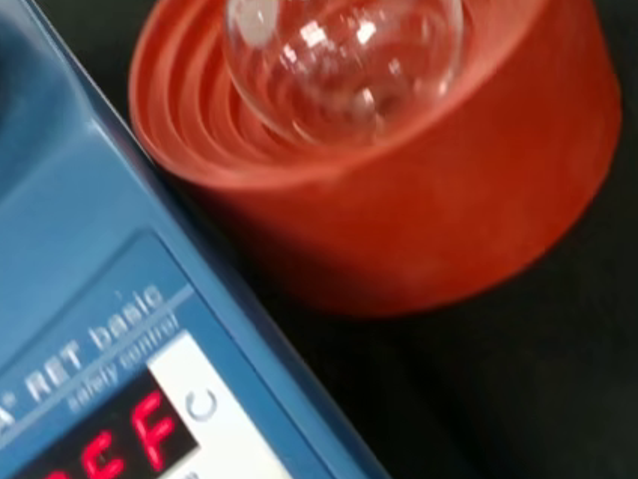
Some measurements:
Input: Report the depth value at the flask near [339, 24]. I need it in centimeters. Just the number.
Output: 17.7
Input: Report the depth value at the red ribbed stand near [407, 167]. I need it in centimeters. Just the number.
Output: 15.6
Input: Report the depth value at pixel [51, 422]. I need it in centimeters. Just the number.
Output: 14.5
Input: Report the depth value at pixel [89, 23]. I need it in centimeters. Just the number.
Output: 31.4
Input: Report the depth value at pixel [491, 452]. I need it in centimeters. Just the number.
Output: 16.8
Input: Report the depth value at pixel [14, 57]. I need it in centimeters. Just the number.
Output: 20.6
